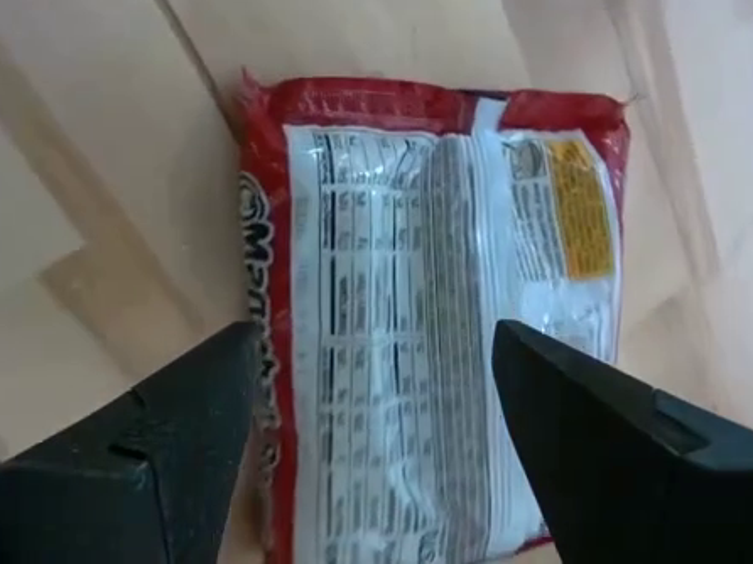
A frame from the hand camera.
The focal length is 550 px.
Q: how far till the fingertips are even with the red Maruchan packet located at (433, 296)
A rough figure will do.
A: 3 cm
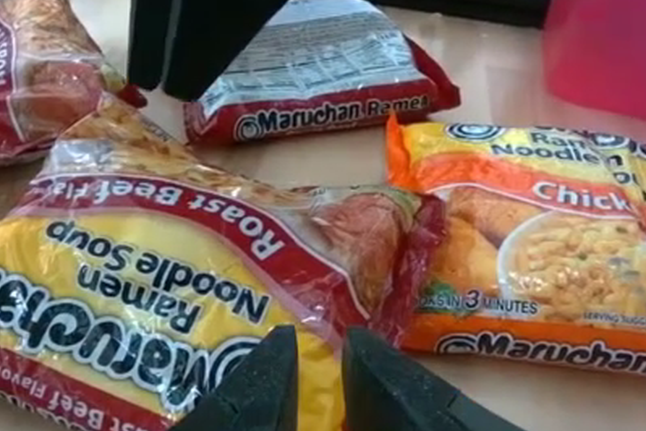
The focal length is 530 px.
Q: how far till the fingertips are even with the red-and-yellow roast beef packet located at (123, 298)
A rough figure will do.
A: 3 cm
